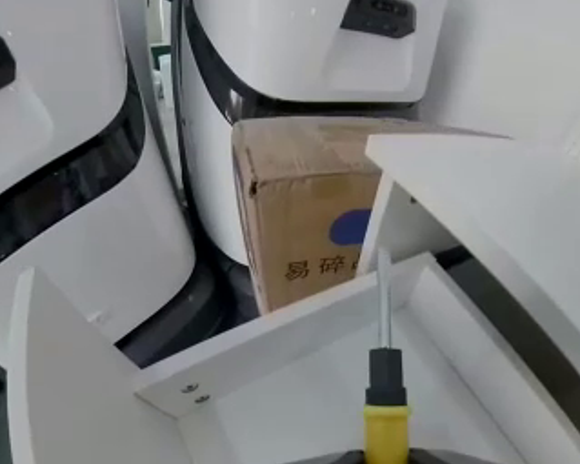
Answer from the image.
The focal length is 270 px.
what is distance of the open white drawer located at column 264, row 359 to the camera
(in cm) A rough figure will do. Spell it out.
twenty-five centimetres
Estimate the depth separation of pixel column 302, row 246 relative to pixel column 295, row 308. (in cm) A rough figure will do. Spell it out.
sixteen centimetres
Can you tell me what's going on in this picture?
A screwdriver with a metal shaft is held over an open white drawer, with a cardboard box and large white machines with black trim behind it.
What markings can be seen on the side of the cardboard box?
A blue rounded shape and dark Chinese characters
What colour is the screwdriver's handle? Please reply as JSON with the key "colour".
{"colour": "yellow and black"}
